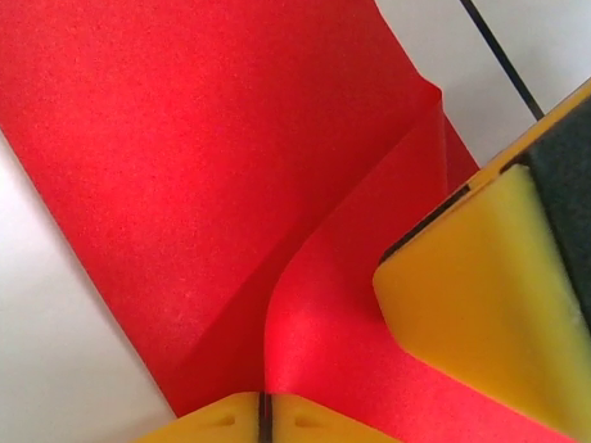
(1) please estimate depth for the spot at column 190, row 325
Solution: ~95 millimeters
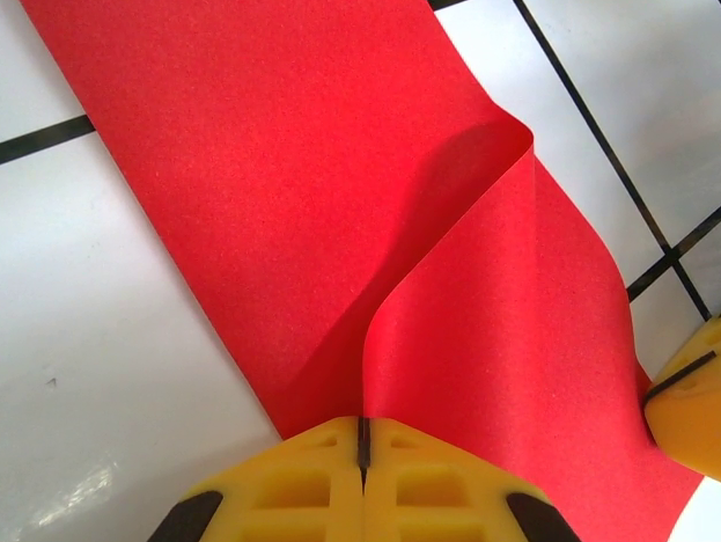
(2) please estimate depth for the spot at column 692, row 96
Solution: ~162 millimeters
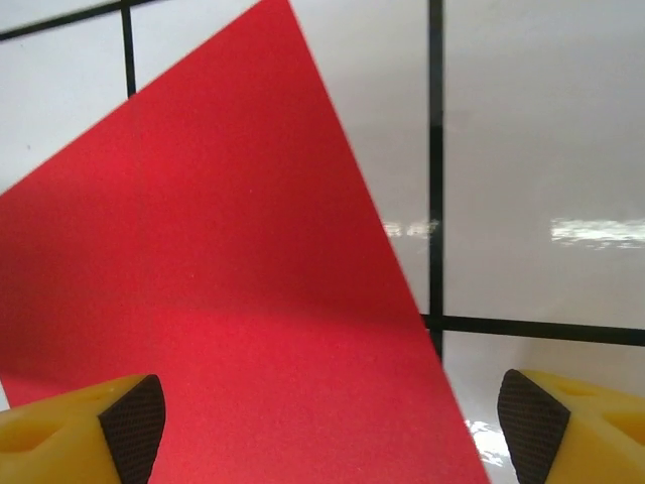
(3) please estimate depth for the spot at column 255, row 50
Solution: ~116 millimeters
